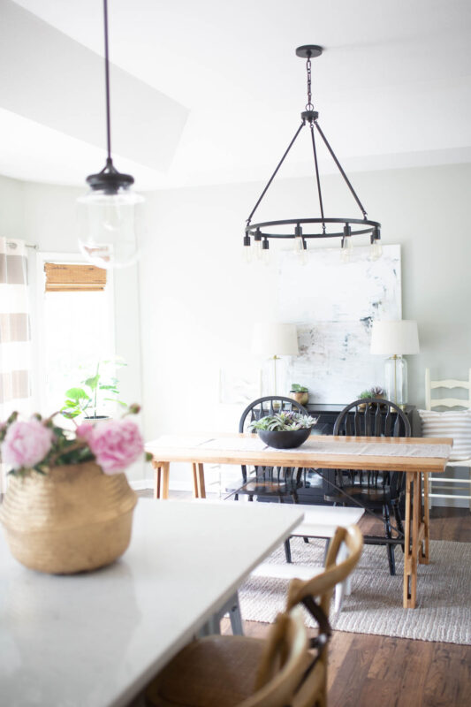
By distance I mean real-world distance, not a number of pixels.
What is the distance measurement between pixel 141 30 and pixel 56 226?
8.73 ft

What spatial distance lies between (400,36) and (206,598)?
293 cm

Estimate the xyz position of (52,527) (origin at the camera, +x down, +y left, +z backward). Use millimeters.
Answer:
(397, 419, -1594)

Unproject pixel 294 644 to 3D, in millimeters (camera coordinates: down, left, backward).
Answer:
(487, -99, -1165)

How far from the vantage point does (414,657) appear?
2.89 m

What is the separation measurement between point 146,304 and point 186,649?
4.53m

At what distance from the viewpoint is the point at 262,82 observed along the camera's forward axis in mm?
4055

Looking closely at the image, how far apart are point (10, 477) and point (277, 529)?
78 cm

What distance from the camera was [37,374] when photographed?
5.63 meters

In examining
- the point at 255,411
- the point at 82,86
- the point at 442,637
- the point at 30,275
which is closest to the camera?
the point at 442,637

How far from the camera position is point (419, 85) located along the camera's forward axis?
4.26 meters

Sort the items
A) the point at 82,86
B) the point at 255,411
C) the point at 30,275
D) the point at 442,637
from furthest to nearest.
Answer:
the point at 30,275 → the point at 255,411 → the point at 82,86 → the point at 442,637

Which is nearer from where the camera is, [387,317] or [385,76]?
[385,76]

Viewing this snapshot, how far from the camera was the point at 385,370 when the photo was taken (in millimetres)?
5273

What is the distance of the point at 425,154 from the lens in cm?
496

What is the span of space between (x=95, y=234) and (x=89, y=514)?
0.71 m

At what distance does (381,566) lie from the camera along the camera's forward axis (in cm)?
401

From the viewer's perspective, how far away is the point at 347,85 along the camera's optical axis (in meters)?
4.17

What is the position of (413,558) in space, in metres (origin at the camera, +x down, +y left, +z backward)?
(0.99, -0.86, -3.37)

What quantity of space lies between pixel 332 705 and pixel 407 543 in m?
1.08

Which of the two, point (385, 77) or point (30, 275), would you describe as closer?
point (385, 77)

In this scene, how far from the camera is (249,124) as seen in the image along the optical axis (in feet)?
16.3

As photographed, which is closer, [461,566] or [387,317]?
[461,566]
